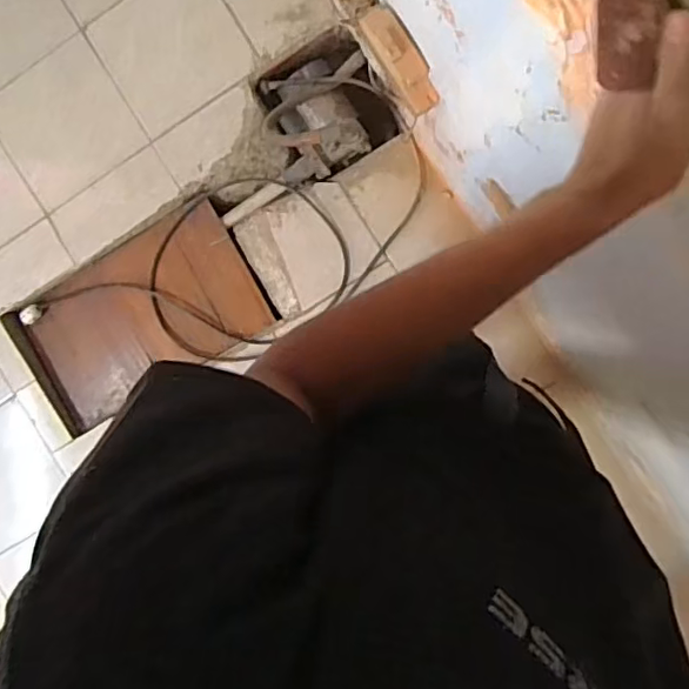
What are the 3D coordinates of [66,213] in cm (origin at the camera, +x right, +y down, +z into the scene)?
(-63.5, -30.0, 143.4)

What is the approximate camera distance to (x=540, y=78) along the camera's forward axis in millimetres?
634

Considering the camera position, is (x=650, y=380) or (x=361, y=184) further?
(x=361, y=184)

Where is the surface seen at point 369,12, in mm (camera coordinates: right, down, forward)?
(39, -511, 976)

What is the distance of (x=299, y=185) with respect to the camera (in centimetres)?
138.8

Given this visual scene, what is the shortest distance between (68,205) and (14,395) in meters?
0.462

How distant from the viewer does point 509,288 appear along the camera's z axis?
45.6cm

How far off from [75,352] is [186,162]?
1.649 ft

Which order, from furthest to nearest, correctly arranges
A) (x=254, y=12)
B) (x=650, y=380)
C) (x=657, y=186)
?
(x=254, y=12) → (x=650, y=380) → (x=657, y=186)

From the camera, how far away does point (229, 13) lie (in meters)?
1.360

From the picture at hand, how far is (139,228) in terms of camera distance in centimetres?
143.6

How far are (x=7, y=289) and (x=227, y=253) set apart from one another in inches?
20.30

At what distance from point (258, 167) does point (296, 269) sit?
23.8cm

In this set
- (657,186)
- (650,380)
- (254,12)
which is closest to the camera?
(657,186)

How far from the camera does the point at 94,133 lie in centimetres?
140.0

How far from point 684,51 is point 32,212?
140.0 cm

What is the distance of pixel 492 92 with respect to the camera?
764mm

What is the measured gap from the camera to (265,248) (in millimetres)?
1413

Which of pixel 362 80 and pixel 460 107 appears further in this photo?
pixel 362 80

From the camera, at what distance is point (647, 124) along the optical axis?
377mm

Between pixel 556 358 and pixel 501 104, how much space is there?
759mm

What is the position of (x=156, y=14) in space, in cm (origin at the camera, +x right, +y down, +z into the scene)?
(-41.3, -73.1, 136.2)

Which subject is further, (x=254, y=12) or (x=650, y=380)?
(x=254, y=12)
